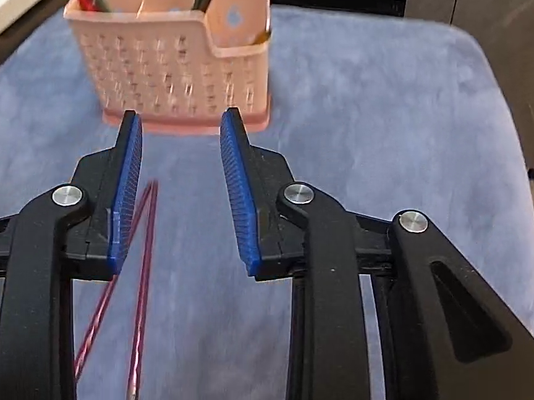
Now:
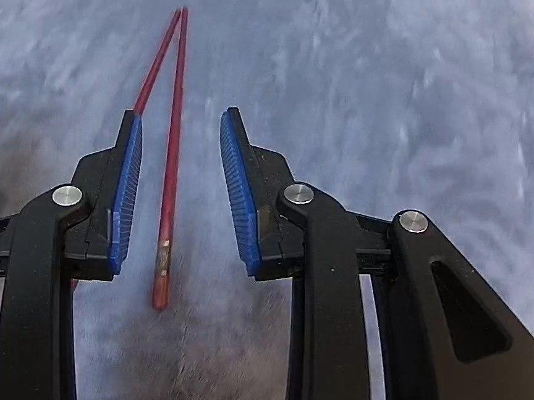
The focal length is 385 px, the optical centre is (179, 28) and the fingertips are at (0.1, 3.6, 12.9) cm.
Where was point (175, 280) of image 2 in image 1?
out of view
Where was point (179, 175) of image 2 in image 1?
[147, 323]
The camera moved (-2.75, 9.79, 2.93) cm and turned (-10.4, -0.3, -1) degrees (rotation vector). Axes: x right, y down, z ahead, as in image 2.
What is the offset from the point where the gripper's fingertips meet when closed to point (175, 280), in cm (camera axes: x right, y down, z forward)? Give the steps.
Match in image 1: out of view, so can't triangulate
Estimated depth ~ 17.7 cm
Right of the camera ~ -0.2 cm
Down from the camera ~ 13.8 cm
From the fingertips = (right, down, depth) - fingertips = (-0.2, 13.8, 17.7) - (0.1, 3.6, 12.9) = (-0.3, 10.2, 4.8) cm
Would closing now pinch that exact spot? no
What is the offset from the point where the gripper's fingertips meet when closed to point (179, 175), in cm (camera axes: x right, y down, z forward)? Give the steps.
Match in image 1: (147, 323)
Lens distortion: too large to triangulate
Estimated depth ~ 22.5 cm
Right of the camera ~ 0.0 cm
Down from the camera ~ 9.1 cm
From the fingertips = (right, down, depth) - fingertips = (0.0, 9.1, 22.5) - (0.1, 3.6, 12.9) = (-0.1, 5.5, 9.6) cm
Would closing now pinch that exact spot? no
